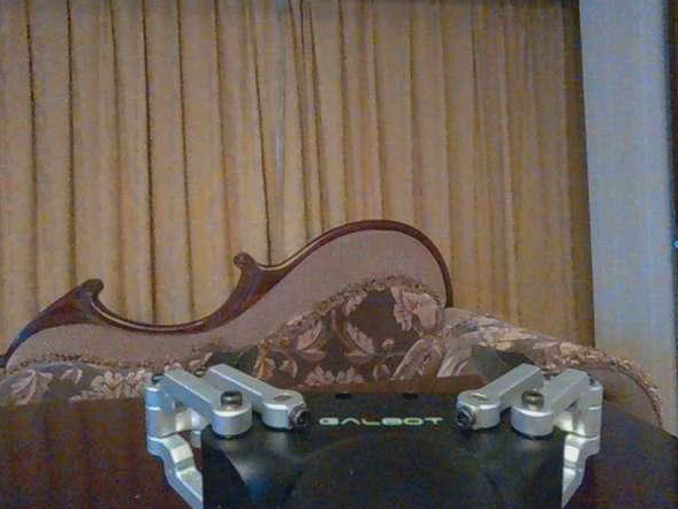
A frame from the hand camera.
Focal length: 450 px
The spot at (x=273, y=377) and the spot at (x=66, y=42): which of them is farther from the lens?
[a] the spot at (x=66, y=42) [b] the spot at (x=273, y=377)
[a] the spot at (x=66, y=42)
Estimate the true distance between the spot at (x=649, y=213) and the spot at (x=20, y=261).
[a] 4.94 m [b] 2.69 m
[b] 2.69 m
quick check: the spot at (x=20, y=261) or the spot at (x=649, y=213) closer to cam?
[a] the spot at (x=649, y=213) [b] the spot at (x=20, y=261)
[a] the spot at (x=649, y=213)
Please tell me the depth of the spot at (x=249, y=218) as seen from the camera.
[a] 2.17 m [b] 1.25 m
[a] 2.17 m
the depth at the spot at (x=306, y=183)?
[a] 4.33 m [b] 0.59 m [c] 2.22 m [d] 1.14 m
[c] 2.22 m
